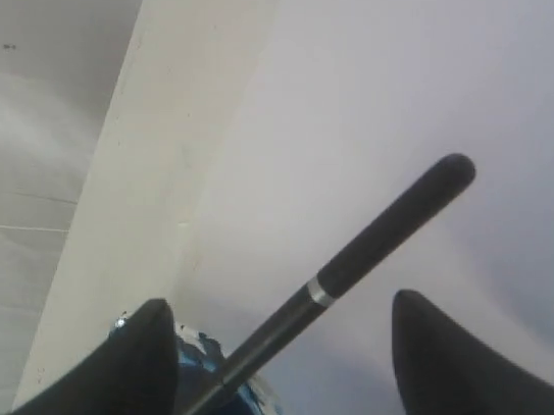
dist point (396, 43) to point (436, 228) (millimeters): 75
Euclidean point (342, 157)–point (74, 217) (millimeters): 449
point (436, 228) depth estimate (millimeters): 164
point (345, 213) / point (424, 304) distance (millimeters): 95
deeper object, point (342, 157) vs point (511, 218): point (342, 157)
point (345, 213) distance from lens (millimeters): 201
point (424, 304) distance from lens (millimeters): 108
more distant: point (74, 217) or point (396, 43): point (74, 217)
